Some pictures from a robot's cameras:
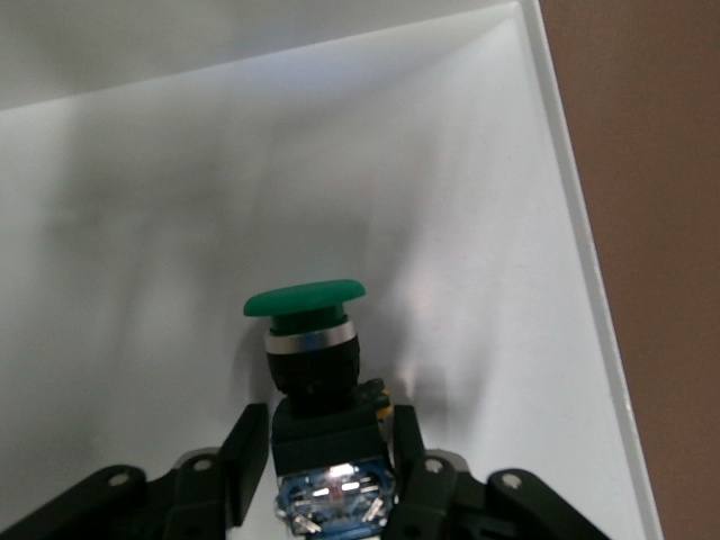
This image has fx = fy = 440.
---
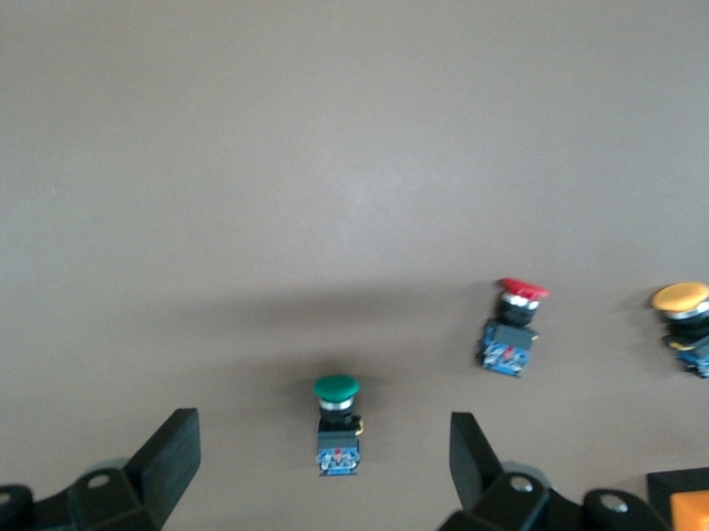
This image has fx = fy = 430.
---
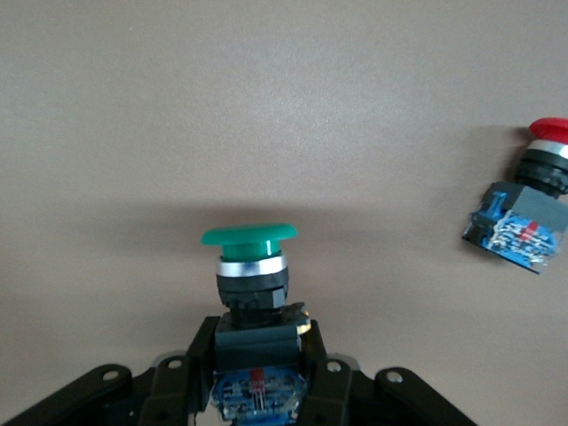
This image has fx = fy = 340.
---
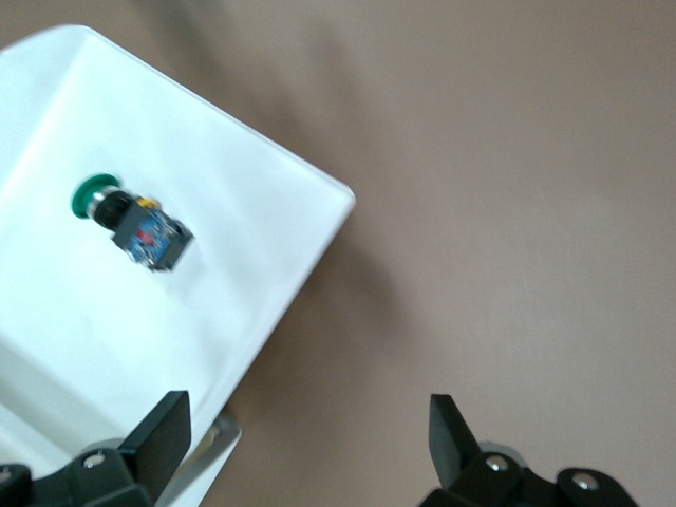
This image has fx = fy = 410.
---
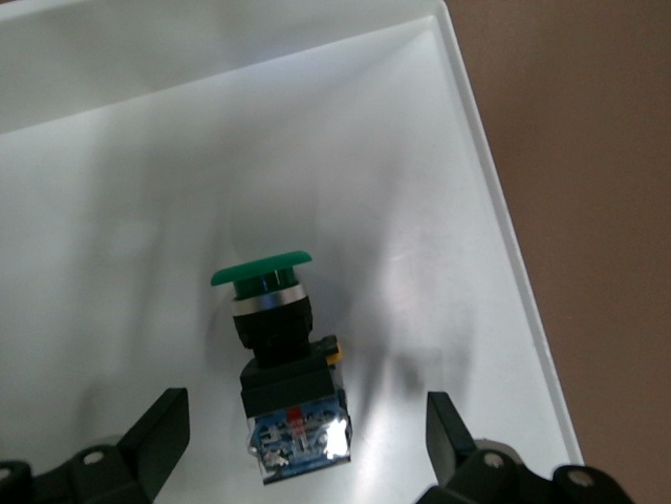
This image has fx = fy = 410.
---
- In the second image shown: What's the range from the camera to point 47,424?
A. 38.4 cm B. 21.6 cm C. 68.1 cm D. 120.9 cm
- A
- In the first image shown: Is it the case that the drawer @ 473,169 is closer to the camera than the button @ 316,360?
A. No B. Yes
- A
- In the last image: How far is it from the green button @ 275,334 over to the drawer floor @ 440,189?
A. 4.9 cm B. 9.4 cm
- B
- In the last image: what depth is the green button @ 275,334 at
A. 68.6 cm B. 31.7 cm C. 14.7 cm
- C
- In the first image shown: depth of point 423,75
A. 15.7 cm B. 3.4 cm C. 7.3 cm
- A
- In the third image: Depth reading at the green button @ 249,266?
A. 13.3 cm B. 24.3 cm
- A
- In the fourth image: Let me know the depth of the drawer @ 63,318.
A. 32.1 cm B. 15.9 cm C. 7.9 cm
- A
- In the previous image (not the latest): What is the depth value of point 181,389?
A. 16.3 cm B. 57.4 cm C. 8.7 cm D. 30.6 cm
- D
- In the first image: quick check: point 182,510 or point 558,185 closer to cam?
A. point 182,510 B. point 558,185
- A
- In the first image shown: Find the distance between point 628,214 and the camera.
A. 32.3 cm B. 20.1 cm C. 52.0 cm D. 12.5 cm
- B
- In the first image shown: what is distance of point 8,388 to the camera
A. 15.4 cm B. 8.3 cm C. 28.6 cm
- A
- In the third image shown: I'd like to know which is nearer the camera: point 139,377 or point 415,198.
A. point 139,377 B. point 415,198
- A
